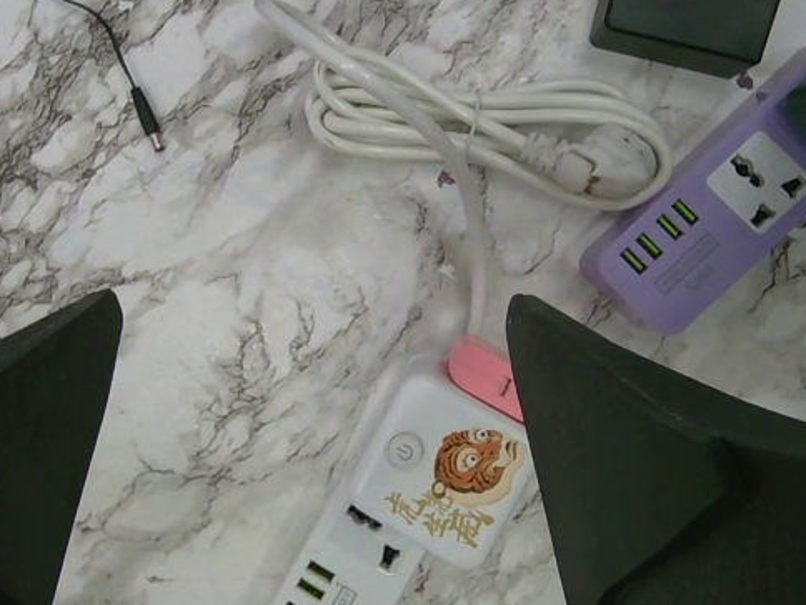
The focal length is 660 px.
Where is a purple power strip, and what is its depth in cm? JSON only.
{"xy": [671, 279], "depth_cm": 28.8}
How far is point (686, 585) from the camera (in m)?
0.074
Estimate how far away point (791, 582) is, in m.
0.060
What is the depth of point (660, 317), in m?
0.288
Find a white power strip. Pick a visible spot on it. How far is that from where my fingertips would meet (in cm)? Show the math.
Where the fingertips would meet: at (312, 307), depth ≈ 14.9 cm
White power strip: at (433, 484), depth ≈ 23.5 cm
Forward = object depth − fingertip depth = 23.5 − 14.9 = 8.6 cm
Right of the fingertips ≈ 4.0 cm
Down from the fingertips ≈ 7.5 cm
Total distance = √(forward² + right² + down²) = √(8.6² + 4.0² + 7.5²) = 12.1 cm
